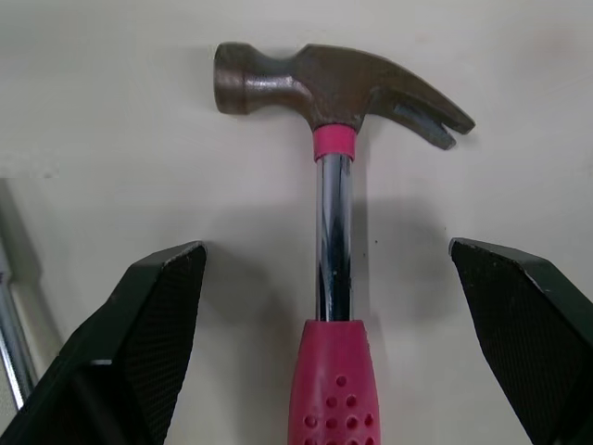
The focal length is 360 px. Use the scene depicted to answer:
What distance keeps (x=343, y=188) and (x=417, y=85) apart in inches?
1.48

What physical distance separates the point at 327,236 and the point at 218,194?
0.110 ft

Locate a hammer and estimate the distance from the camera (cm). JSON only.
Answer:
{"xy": [332, 102], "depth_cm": 9.8}

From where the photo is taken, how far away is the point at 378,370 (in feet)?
0.337

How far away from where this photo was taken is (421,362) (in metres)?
0.102

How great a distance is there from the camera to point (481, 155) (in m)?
0.111

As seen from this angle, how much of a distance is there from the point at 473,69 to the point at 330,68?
5.2 centimetres

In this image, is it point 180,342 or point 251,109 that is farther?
point 251,109

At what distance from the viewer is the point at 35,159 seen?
0.102 metres

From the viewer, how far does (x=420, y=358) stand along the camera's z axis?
0.336ft

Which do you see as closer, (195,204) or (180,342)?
(180,342)

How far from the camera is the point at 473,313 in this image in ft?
0.290

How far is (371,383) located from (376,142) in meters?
0.068

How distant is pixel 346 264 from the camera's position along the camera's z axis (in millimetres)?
94

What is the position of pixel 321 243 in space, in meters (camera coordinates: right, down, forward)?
(0.006, 0.005, 0.096)

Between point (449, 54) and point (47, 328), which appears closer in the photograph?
point (47, 328)

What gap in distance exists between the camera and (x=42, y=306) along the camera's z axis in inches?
3.76

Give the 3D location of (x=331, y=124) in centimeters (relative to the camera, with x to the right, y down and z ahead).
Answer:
(0.9, -2.6, 9.8)
